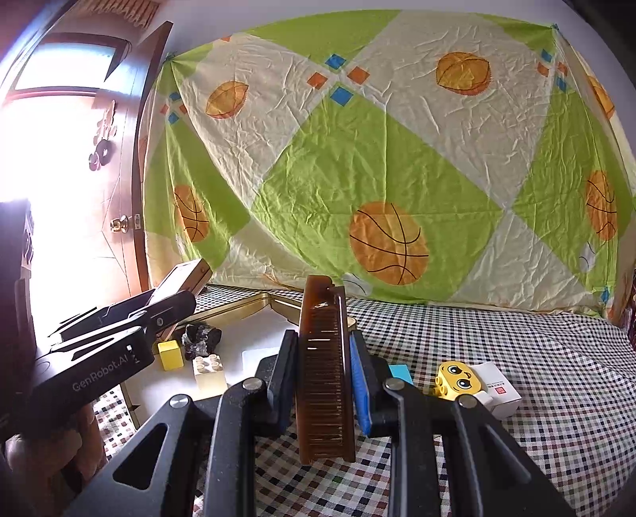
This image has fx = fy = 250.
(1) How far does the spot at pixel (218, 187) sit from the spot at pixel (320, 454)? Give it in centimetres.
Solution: 62.4
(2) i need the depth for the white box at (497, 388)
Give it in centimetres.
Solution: 18.5
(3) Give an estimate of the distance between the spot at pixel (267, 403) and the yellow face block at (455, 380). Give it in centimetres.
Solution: 21.6
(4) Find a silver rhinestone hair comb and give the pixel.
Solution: Not found.
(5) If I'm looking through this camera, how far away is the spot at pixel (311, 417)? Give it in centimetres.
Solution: 9.1
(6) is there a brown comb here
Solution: Yes.
